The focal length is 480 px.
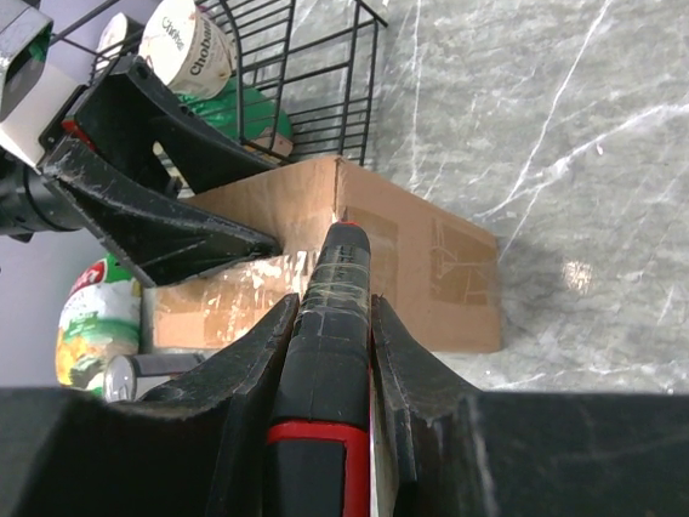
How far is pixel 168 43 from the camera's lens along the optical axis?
1.438ft

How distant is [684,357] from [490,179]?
0.201 metres

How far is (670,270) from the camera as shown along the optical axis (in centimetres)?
33.0

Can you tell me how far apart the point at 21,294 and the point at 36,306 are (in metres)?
0.033

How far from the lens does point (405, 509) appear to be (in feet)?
0.217

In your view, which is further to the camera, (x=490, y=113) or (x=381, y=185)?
(x=490, y=113)

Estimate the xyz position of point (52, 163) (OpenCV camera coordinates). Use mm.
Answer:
(-138, -45, 225)

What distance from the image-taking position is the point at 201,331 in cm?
29.8

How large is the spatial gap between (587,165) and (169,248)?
31.8 cm

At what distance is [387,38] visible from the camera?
0.525 meters

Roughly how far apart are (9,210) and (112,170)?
0.095 metres

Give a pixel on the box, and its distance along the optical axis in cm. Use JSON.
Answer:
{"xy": [421, 263], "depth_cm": 30.7}

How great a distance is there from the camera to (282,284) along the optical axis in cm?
26.2

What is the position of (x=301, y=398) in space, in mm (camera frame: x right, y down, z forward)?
(-8, 27, 92)

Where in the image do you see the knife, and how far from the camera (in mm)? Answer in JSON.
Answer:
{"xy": [334, 324], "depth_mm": 110}

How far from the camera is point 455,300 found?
1.114 ft

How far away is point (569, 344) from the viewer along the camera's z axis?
1.200 feet

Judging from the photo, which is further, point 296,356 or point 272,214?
point 272,214
